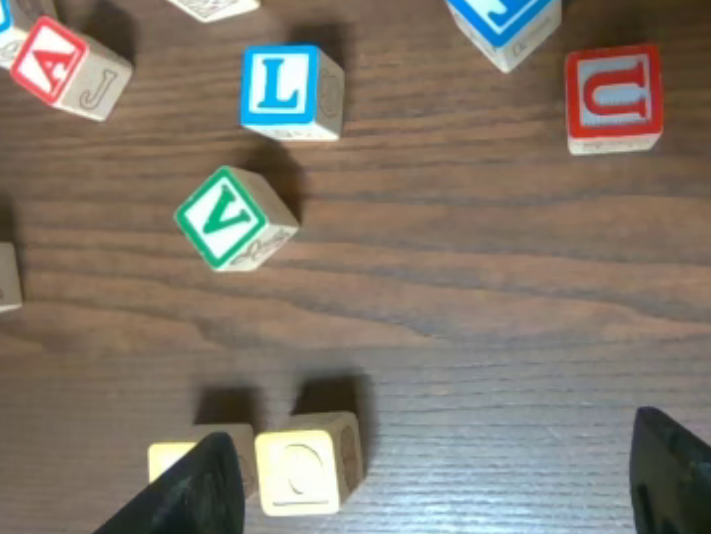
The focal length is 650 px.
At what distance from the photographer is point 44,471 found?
311mm

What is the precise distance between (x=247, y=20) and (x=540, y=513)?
233 millimetres

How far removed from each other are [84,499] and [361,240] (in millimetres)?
173

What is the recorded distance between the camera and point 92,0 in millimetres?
305

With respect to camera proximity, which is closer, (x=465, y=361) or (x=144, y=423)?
(x=465, y=361)

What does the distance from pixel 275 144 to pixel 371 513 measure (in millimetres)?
155

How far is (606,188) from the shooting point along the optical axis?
23.2 cm

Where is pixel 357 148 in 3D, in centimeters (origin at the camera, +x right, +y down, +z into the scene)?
(0.1, -4.9, 26.4)

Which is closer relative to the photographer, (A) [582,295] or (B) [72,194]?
(A) [582,295]

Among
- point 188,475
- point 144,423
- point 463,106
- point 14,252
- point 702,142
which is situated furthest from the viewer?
point 14,252

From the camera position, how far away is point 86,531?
0.30 metres

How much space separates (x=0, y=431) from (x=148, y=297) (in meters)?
0.10

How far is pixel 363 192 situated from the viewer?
0.26m

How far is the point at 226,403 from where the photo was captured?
282mm

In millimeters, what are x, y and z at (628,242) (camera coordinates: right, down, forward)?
(101, -9, 230)

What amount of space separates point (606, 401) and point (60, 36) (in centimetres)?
26.0

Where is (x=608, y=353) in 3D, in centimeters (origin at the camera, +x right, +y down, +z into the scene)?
(9.4, 3.2, 23.2)

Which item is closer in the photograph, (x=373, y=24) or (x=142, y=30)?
(x=373, y=24)

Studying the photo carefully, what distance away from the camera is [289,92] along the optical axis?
0.786 ft

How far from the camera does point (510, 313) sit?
0.799ft

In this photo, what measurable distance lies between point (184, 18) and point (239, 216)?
0.11m

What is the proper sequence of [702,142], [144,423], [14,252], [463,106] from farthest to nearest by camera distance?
[14,252], [144,423], [463,106], [702,142]

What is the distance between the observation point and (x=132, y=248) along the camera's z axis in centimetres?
29.7
